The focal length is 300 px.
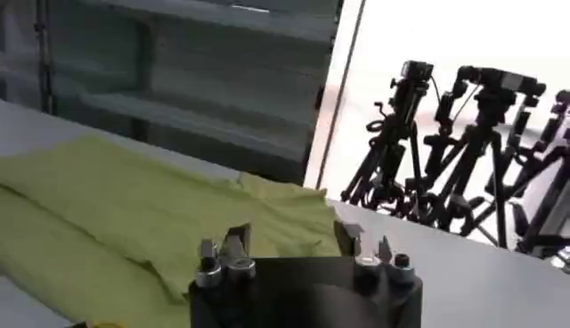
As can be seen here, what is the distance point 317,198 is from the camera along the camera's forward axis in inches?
18.77

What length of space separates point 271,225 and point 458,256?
25.8 centimetres

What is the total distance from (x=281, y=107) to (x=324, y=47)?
0.976 feet

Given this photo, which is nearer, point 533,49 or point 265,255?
point 265,255

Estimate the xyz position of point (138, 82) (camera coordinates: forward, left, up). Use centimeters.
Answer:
(139.2, 71.2, 41.4)

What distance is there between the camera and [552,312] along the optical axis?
0.326 meters

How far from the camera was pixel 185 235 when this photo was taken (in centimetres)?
32.6

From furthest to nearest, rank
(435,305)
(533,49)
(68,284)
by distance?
(533,49), (435,305), (68,284)

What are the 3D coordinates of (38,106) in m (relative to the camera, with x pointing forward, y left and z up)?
(1.629, 1.393, 0.352)

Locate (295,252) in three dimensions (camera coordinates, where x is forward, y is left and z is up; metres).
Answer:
(0.335, -0.008, -0.094)

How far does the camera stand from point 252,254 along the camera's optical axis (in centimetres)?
31.8

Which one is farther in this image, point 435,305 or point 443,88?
point 443,88

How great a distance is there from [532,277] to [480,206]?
2.766 ft

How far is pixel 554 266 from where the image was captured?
1.382ft

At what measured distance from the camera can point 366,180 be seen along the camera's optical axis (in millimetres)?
996

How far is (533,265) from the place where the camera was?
41.5cm

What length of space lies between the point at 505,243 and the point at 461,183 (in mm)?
262

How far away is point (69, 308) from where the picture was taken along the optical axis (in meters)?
0.219

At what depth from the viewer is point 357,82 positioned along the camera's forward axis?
1266mm

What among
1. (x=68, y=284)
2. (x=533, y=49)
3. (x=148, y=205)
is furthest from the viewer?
(x=533, y=49)

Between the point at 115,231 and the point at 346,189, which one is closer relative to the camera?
the point at 115,231

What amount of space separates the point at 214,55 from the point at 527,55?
1.315 m

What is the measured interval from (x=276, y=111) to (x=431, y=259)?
3.341 feet
